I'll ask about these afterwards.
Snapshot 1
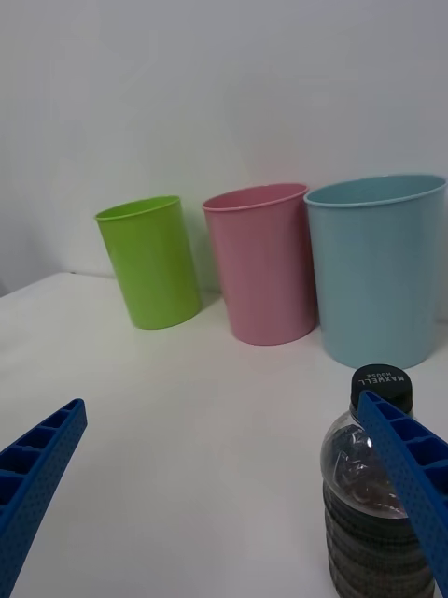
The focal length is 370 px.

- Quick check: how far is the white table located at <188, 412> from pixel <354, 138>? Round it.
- 17 in
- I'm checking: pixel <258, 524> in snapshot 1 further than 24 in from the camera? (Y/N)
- N
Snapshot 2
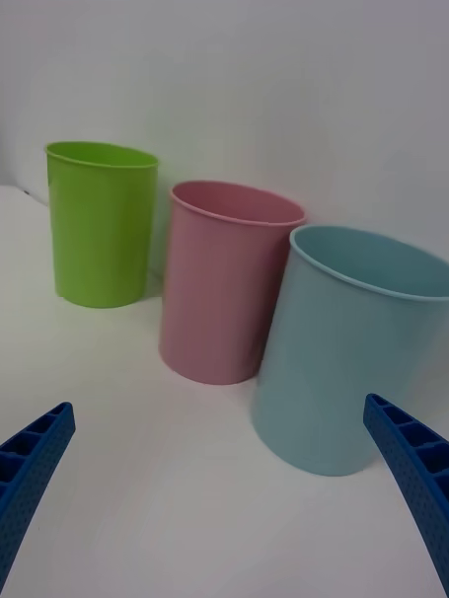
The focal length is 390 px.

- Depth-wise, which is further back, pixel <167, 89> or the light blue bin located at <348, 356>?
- pixel <167, 89>
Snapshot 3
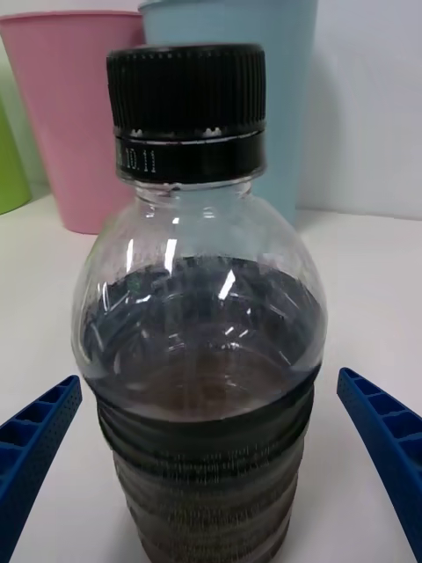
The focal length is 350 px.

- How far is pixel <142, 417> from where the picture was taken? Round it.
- 3 in
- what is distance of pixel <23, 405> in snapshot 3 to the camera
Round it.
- 9 in
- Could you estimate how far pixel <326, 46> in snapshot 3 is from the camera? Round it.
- 14 in
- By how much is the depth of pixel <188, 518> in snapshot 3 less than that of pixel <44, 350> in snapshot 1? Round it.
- 24 in
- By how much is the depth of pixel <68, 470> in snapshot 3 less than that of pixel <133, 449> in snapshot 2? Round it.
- 8 in
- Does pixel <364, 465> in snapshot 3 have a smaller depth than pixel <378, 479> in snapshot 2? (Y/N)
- Y
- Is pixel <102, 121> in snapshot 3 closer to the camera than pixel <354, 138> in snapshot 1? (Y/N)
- Y
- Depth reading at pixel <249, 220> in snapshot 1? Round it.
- 19 in
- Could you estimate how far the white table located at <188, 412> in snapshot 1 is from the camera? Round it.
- 18 in
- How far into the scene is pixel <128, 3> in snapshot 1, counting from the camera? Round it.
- 25 in
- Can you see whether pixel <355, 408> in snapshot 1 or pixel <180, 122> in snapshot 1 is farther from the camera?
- pixel <180, 122> in snapshot 1
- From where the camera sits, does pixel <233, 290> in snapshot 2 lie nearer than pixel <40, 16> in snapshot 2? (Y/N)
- Y
